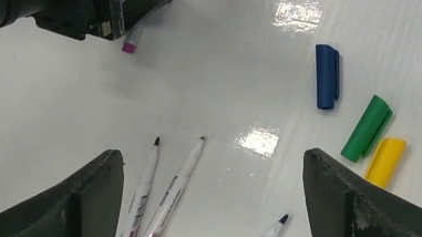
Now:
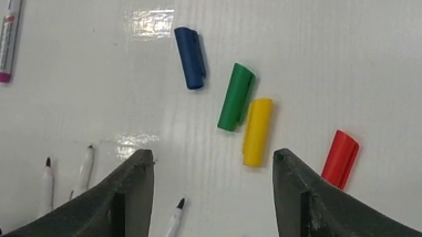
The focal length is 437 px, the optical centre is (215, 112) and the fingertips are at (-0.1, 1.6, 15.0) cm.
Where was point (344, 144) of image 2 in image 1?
out of view
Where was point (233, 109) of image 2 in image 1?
[361, 140]
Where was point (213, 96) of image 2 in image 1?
[341, 121]
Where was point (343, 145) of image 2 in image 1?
out of view
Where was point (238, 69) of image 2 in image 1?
[377, 102]
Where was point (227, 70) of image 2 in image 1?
[363, 99]
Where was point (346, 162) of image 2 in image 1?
out of view
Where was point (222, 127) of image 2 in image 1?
[344, 156]
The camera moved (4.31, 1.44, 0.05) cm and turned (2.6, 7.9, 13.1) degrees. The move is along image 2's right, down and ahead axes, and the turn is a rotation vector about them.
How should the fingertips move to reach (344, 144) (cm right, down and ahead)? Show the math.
In image 1: out of view, so can't triangulate
Depth by eye ≈ 23.9 cm
Right of the camera = (x - centre x) * depth / focal length = (344 - 215) * 23.9 / 437 = 7.1 cm
Down from the camera = (y - centre y) * depth / focal length = (144 - 112) * 23.9 / 437 = 1.8 cm
From the fingertips = (right, down, depth) - fingertips = (7.1, 1.8, 23.9) - (-0.1, 1.6, 15.0) = (7.2, 0.2, 8.9) cm
Between the fingers? no
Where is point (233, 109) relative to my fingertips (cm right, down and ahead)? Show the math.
In image 1: (361, 140)
Lens distortion: small
With the camera's turn undone = (361, 140) rotated by (-2.6, -7.9, -13.1) degrees = (302, 132)
Disparity in x = 302 - 233 = 69 px
Pixels from centre = 302 - 215 = 87 px
Depth = (focal length * move right - pixels from centre * move ahead) / disparity = (437 * 4.31 - 87 * 0.05) / 69 = (1883.47 - 4.35) / 69 = 1879.12 / 69 = 27.2 cm
Right of the camera = (x - centre x) * depth / focal length = (233 - 215) * 27.2 / 437 = 1.1 cm
Down from the camera = (y - centre y) * depth / focal length = (109 - 112) * 27.2 / 437 = -0.2 cm
From the fingertips = (right, down, depth) - fingertips = (1.1, -0.2, 27.2) - (-0.1, 1.6, 15.0) = (1.2, -1.8, 12.2) cm
Between the fingers? no
